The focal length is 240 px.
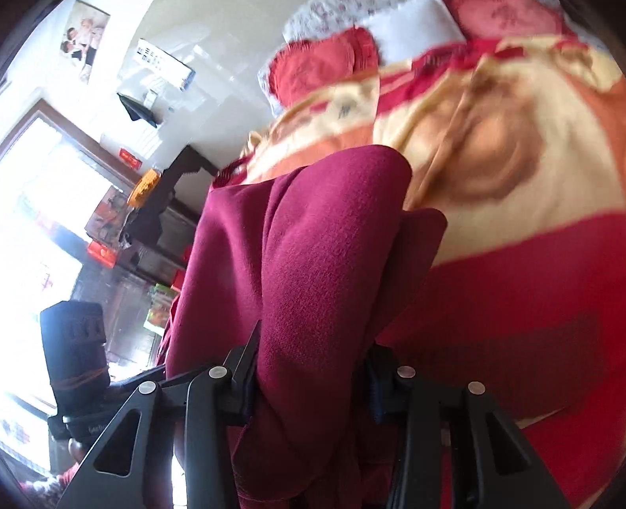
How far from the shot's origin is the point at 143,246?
1.228m

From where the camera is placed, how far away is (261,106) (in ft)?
4.037

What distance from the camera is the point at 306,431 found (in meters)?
0.073

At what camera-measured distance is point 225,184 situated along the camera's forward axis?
0.603m

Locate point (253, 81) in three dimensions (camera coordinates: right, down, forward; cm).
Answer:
(-32.6, -96.7, 107.6)

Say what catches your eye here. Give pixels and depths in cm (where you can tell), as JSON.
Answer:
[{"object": "dark red garment", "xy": [305, 267], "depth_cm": 8.2}, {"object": "bright window", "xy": [36, 176]}]

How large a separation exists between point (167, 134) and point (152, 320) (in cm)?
151.0

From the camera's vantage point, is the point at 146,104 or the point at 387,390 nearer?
the point at 387,390

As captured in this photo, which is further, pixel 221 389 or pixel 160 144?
pixel 160 144

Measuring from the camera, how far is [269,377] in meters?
0.076

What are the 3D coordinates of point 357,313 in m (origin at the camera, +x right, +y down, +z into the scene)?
(0.014, 0.019, 0.076)

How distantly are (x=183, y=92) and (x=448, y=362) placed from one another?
1.791 m

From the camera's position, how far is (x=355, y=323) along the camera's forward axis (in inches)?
2.97

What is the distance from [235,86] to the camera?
1.120 m

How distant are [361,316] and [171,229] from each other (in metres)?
2.621

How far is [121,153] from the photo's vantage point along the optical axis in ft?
5.352

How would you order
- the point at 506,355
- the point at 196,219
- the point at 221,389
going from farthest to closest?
the point at 196,219
the point at 506,355
the point at 221,389

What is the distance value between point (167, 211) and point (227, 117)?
134.7 centimetres
